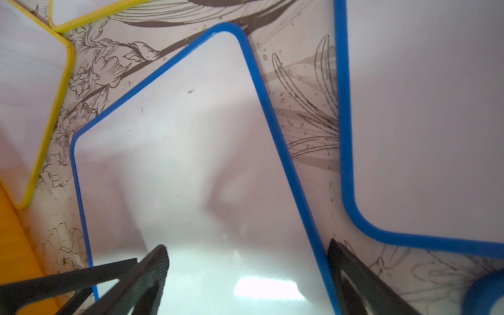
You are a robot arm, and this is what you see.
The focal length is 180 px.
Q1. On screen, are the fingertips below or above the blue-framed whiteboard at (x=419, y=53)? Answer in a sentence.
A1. The fingertips appear below the blue-framed whiteboard at (x=419, y=53) in the picture.

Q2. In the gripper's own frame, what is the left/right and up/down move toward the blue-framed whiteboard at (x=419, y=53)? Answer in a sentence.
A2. Correction is 8.3 centimeters right and 9.1 centimeters up.

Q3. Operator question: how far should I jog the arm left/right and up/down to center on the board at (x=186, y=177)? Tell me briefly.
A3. 4.8 centimeters left and 1.2 centimeters up, then it's aligned.

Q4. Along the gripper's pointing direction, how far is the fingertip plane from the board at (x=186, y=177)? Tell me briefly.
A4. Roughly 5.2 centimeters.

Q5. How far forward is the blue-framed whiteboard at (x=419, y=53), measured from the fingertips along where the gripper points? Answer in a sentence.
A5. I'd say 3.6 centimeters.

